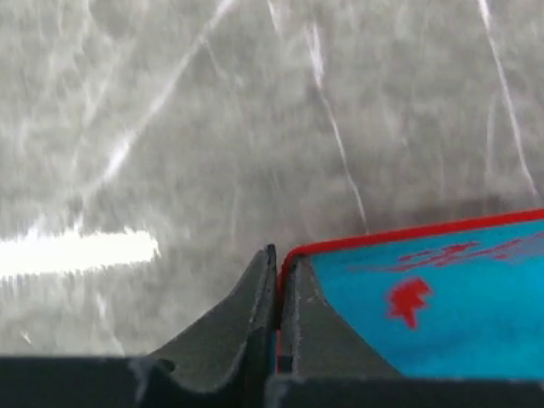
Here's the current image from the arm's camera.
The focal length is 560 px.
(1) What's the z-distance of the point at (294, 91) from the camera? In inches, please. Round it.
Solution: The point at (294, 91) has a depth from the camera of 11 inches.
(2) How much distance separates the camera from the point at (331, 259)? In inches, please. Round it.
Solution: The distance from the camera to the point at (331, 259) is 11 inches.
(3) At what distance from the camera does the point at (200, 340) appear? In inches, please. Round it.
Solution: Along the camera's viewing axis, the point at (200, 340) is 3 inches out.
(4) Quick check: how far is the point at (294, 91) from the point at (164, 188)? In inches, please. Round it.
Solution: Measured in 3D, the distance from the point at (294, 91) to the point at (164, 188) is 3 inches.
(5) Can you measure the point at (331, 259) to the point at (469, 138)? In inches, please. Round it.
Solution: In the real scene, the point at (331, 259) and the point at (469, 138) are separated by 4 inches, point to point.
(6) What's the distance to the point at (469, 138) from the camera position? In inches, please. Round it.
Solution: In camera coordinates, the point at (469, 138) has a depth of 11 inches.
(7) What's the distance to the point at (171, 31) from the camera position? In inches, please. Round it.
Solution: The distance between the lens and the point at (171, 31) is 11 inches.
